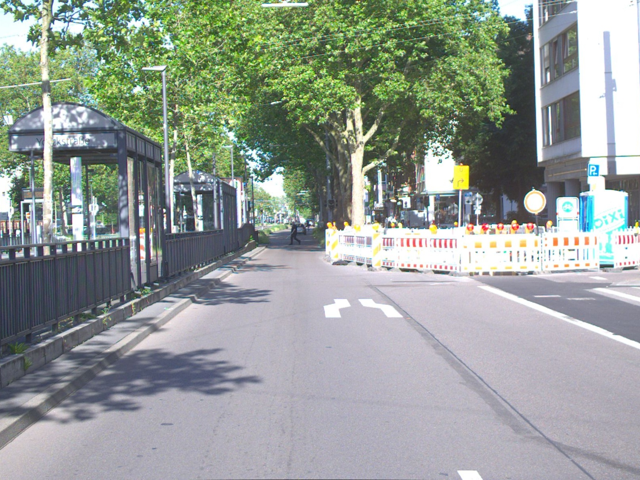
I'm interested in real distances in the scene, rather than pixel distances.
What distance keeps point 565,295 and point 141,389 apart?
15946 mm

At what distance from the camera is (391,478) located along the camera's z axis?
26.9 feet

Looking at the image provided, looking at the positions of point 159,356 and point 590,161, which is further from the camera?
point 590,161

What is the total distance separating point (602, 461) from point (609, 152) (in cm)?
4602

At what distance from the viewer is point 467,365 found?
14.6 metres

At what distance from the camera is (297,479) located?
810 cm

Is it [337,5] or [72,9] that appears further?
[337,5]

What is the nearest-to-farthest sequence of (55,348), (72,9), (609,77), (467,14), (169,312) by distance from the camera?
(55,348) → (72,9) → (169,312) → (609,77) → (467,14)

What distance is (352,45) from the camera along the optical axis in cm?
6583

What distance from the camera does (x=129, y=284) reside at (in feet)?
65.6

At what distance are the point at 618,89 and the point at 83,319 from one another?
40723mm

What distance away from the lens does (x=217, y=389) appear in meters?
12.3

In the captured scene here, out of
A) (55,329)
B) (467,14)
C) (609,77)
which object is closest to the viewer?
(55,329)

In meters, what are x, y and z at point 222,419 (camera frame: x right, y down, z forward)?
(-0.75, 1.36, 10.45)

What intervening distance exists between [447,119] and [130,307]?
51754mm

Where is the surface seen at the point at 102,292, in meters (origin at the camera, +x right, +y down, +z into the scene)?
(-2.76, 0.66, 17.37)

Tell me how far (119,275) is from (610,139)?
123ft

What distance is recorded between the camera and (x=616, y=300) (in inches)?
991

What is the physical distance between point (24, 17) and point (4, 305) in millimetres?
6658

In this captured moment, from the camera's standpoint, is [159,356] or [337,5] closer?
[159,356]

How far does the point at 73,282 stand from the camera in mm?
15268

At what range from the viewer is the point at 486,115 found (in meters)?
71.6

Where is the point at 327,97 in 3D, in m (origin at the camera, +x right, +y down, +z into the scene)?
(0.31, -6.19, 59.98)
